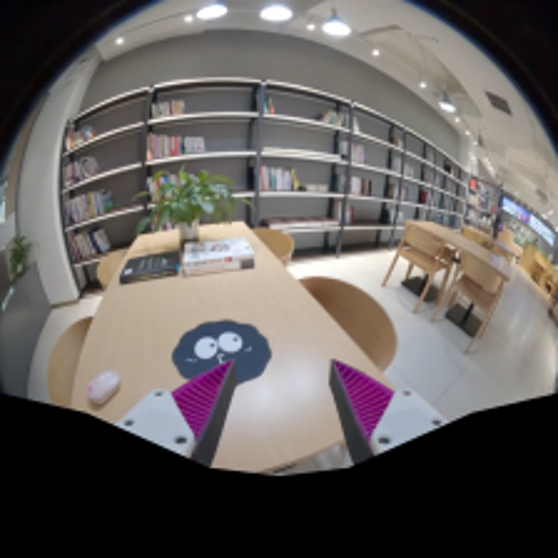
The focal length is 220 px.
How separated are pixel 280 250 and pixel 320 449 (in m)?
1.08

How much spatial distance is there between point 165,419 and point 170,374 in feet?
1.26

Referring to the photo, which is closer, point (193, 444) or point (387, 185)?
point (193, 444)

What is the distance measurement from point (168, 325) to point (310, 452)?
0.46 metres

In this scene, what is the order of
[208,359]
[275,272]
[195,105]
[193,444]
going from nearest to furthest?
[193,444] < [208,359] < [275,272] < [195,105]

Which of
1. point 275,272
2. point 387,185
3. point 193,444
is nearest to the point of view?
point 193,444

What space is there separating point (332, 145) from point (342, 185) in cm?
55.7

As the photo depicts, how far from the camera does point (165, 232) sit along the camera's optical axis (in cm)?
119.9

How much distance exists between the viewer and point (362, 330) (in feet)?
2.31

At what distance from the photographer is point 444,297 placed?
181.7 centimetres

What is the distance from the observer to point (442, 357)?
4.293 ft

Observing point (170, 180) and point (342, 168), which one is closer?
point (170, 180)

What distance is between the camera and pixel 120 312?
0.53 m

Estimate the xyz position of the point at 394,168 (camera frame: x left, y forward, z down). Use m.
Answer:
(-1.751, 2.660, -1.674)

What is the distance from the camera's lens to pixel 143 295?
622mm

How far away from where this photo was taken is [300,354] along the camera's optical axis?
0.47 metres

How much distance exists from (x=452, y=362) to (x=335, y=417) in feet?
5.43

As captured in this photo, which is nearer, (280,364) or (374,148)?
(280,364)

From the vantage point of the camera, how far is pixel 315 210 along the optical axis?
2798mm

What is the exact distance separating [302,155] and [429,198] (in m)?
2.86

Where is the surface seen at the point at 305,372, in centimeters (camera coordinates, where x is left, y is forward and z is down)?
(-5.4, 42.6, 19.7)

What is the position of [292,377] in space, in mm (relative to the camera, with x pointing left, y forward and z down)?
(-27, 414, 203)

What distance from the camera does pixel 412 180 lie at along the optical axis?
282.8 cm
